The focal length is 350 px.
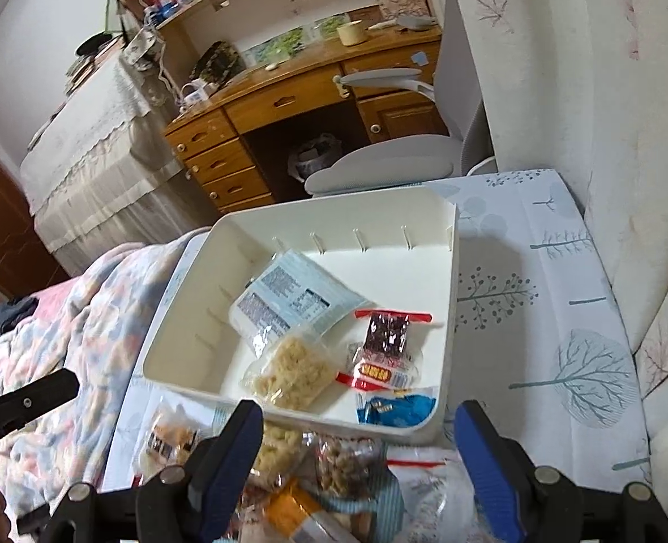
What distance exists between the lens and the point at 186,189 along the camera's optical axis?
1568 millimetres

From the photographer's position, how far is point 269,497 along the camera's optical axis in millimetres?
252

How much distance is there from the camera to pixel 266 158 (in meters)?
1.498

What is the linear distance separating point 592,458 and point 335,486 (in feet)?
0.732

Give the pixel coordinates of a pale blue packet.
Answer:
(289, 298)

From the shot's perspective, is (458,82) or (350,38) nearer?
(458,82)

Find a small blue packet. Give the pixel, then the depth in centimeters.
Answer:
(397,409), 26.6 centimeters

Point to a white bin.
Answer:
[176, 315]

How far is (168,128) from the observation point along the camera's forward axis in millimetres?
1312

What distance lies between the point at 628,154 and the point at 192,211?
1.704 m

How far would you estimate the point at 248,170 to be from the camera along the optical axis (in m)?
1.441

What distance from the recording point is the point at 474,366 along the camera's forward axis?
296mm

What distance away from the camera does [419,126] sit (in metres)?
1.145

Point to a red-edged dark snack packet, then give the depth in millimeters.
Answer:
(386, 342), 323 millimeters

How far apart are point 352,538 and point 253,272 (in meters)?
0.372

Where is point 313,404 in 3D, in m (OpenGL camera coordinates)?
(-0.021, -0.130, -0.325)

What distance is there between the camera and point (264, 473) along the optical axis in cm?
25.5

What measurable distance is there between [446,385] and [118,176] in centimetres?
172.4

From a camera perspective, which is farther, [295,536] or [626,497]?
[295,536]

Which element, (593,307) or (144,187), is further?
(144,187)

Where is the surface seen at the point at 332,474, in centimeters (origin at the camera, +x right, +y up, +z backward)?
(-0.3, -16.2, -24.6)
